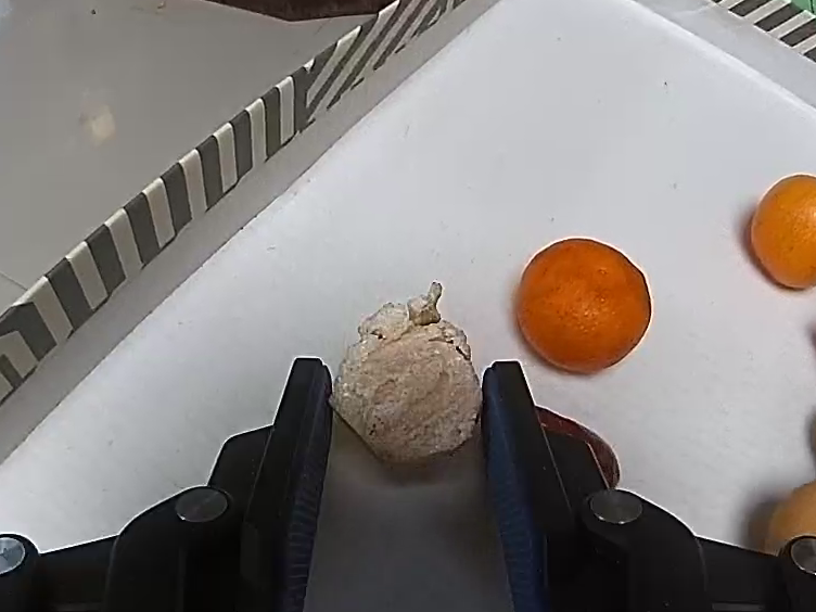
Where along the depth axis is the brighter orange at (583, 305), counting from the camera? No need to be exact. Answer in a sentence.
Measured from the camera, the brighter orange at (583, 305) is 0.14 meters away.
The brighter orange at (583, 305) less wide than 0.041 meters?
Yes
